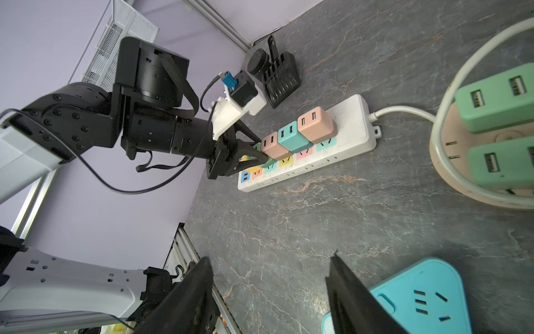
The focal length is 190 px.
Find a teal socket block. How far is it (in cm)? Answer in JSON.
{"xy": [292, 139], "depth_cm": 28.9}
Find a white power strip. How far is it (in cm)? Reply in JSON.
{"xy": [355, 140], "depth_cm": 25.3}
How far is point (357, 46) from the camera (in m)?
0.340
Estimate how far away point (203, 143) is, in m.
0.269
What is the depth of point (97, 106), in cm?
22.5
